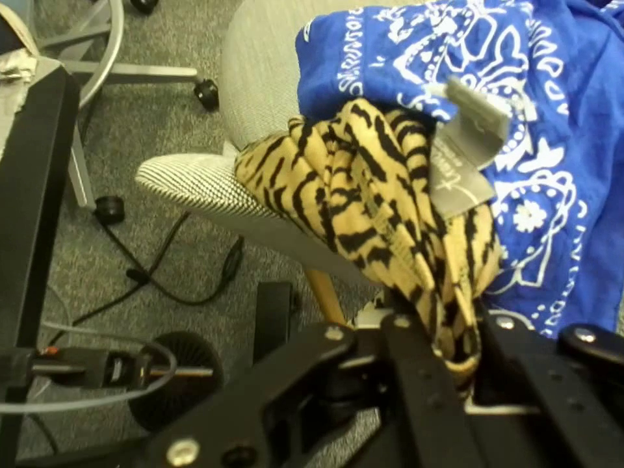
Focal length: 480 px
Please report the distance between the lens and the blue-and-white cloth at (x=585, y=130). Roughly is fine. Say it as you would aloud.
Eighteen centimetres.
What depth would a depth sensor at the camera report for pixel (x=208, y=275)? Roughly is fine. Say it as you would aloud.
One hundred twelve centimetres.
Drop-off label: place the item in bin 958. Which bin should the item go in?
Bin 958
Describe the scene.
A black gripper is at a tan and black animal-print cloth with a tag, which lies on a pale upholstered seat. Next to it is a blue cloth with a white pattern. Below is a grey carpet with cables and the wheeled base of a chair.
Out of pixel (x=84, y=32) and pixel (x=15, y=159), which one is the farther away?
Pixel (x=84, y=32).
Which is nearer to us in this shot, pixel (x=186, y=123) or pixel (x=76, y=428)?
Pixel (x=76, y=428).
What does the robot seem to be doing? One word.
Grasping
